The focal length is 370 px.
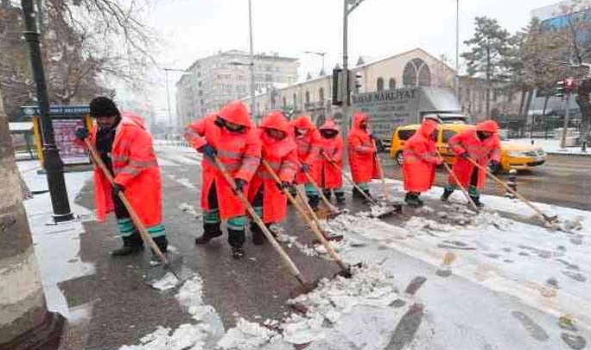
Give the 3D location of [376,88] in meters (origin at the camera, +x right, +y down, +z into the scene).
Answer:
(10.00, -10.71, 45.75)

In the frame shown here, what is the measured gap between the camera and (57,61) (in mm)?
16244

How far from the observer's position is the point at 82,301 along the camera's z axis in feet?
10.8

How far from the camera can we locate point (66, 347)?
2627 mm

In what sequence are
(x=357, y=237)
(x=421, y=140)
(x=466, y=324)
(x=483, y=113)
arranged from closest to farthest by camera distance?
(x=466, y=324) → (x=357, y=237) → (x=421, y=140) → (x=483, y=113)

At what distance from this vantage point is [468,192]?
6.57m

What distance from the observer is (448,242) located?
15.4ft

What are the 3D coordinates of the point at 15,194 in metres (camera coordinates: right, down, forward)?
(-1.80, 0.13, 2.35)

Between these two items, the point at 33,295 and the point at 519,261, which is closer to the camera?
the point at 33,295

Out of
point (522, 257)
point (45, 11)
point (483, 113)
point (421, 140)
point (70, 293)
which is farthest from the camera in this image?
point (483, 113)

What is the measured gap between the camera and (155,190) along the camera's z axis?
3952 mm

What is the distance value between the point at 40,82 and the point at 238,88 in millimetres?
73201

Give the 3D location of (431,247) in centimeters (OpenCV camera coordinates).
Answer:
(166, 88, 451)

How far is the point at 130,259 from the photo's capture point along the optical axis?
4.23 metres

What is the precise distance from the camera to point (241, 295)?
3.37m

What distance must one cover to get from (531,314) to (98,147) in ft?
14.9

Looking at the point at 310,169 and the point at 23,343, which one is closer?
the point at 23,343

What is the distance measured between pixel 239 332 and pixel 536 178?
398 inches

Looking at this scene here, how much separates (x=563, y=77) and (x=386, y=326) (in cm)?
2537

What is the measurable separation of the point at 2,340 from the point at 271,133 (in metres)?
3.19

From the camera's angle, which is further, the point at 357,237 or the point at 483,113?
the point at 483,113

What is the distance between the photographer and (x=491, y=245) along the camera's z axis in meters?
4.57

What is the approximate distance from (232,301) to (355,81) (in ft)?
29.2
